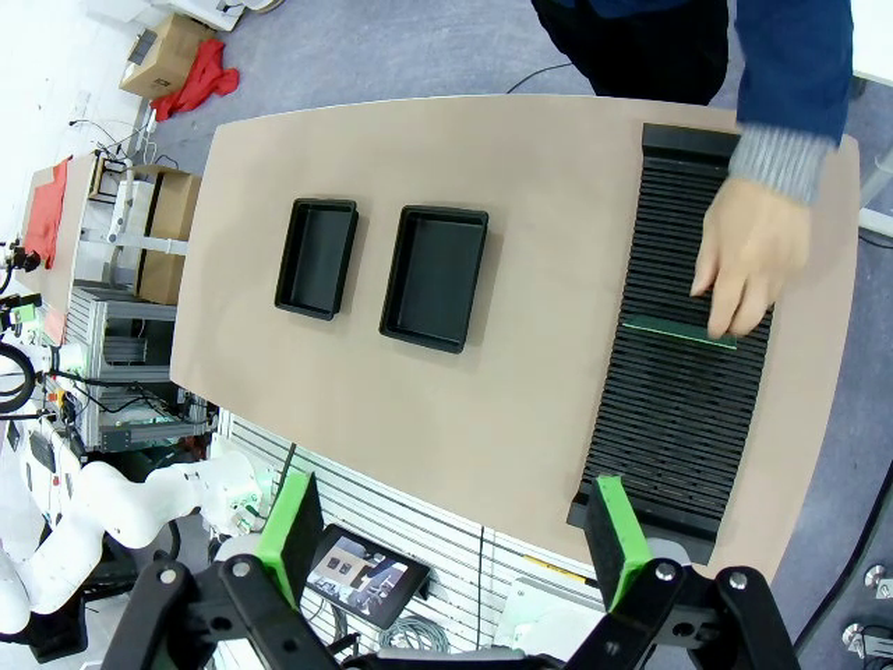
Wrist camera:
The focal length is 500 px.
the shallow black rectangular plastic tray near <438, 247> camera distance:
70 cm
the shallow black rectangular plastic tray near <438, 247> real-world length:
19 cm
